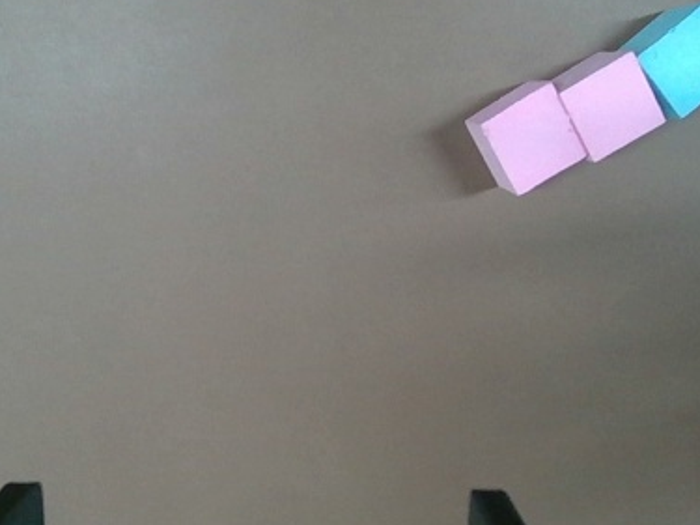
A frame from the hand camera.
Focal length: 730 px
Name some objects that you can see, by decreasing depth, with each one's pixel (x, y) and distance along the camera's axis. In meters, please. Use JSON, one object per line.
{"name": "pink cube", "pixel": [525, 139], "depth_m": 0.539}
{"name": "pink cube", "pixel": [607, 98], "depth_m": 0.529}

